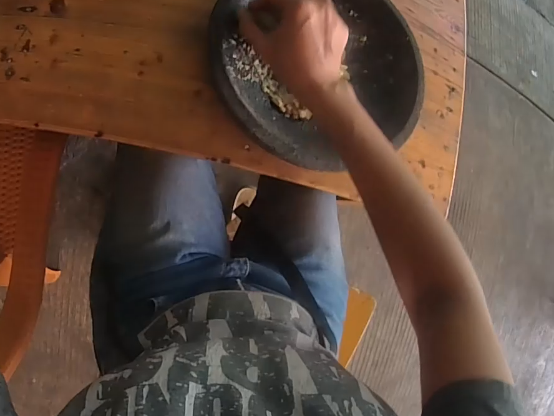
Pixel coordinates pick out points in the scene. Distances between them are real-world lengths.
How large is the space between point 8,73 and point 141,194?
0.764 ft

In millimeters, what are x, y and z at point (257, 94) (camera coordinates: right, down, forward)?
(-18, -119, 391)

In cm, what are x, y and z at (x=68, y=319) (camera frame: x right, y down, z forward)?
(-54.1, 28.5, 86.6)

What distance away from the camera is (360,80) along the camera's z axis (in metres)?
0.434

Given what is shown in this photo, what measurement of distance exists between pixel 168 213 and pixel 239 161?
12.0 cm

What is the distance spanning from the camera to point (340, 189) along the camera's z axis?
1.501ft

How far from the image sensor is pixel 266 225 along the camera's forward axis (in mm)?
567

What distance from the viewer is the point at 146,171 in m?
0.496

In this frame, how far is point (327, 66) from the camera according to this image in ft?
1.076

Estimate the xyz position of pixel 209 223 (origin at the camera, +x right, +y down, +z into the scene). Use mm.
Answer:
(-88, 20, 495)

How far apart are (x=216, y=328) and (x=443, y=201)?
361mm

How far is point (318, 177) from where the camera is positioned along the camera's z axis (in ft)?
1.479

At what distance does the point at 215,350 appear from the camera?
0.242 metres

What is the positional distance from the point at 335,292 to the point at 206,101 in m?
0.318

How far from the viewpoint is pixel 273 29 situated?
1.102 feet

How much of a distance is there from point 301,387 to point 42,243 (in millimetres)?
427

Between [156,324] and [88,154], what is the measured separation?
660 mm

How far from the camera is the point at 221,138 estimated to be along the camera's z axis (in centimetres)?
41.5
